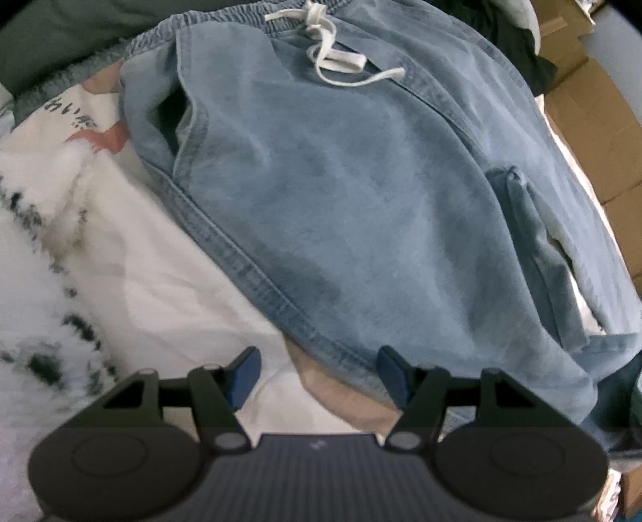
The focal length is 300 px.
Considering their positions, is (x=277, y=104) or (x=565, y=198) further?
(x=565, y=198)

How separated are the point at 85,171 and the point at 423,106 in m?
0.25

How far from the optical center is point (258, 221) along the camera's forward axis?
5.94 inches

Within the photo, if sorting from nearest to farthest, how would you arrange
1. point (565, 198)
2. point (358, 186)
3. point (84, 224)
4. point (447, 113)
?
1. point (84, 224)
2. point (358, 186)
3. point (447, 113)
4. point (565, 198)

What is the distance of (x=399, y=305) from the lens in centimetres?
16.4

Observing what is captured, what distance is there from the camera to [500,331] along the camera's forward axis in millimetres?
179

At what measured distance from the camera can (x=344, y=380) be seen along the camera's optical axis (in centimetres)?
14.8

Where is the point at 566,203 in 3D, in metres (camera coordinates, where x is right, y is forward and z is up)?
(0.315, 0.279, 0.091)

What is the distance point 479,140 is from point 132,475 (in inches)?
12.26

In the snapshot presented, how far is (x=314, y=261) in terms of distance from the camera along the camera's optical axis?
155 millimetres

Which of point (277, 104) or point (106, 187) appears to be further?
point (277, 104)

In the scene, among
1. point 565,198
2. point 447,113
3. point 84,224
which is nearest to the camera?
point 84,224

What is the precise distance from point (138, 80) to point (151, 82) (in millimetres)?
13

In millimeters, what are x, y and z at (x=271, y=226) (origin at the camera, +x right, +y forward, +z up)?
(-25, 153, 24)

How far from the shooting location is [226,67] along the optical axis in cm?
15.8

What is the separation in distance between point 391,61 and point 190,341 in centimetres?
27.4

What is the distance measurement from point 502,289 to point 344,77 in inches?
7.96

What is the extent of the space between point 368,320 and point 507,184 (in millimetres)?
173

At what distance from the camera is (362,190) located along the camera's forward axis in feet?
0.58

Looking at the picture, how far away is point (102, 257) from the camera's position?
12.9 centimetres

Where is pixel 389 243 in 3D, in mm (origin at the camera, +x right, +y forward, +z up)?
(40, 173, 18)

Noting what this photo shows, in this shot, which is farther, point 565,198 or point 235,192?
point 565,198

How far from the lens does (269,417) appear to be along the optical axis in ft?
0.45
